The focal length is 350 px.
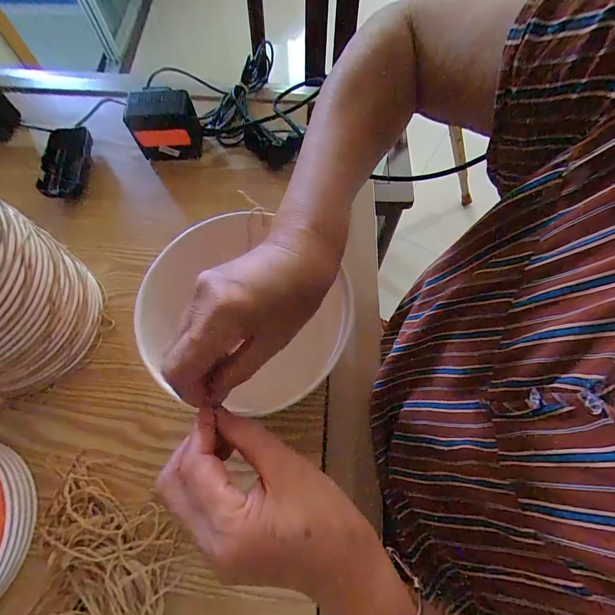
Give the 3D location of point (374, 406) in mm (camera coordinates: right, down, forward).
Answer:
(70, 104, 364)

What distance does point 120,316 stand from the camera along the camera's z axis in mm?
401

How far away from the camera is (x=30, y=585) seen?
30.9 centimetres

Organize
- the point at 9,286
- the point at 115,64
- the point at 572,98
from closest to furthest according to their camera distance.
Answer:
the point at 572,98 → the point at 9,286 → the point at 115,64

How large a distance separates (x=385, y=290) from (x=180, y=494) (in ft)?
3.295

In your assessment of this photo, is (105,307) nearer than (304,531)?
No

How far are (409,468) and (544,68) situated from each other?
12.43 inches

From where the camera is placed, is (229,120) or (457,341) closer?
(457,341)

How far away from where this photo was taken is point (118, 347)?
0.389m

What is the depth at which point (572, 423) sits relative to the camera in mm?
198

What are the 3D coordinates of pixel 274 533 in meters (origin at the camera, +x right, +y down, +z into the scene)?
(-0.016, 0.111, 0.171)

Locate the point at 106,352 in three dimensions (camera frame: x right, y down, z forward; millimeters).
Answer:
(-223, 50, 388)

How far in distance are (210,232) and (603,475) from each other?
298mm

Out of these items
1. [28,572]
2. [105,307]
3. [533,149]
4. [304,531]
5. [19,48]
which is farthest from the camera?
[19,48]

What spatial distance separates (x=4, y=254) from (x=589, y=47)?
1.358 ft

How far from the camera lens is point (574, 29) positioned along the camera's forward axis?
0.638 ft

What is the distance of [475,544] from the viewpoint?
9.91 inches

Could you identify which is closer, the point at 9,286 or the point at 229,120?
the point at 9,286

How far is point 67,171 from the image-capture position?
18.58 inches

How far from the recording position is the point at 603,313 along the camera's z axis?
187mm

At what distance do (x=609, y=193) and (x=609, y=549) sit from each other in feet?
0.617

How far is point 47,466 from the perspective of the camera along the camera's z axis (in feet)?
1.119

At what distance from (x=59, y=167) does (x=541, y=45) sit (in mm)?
540
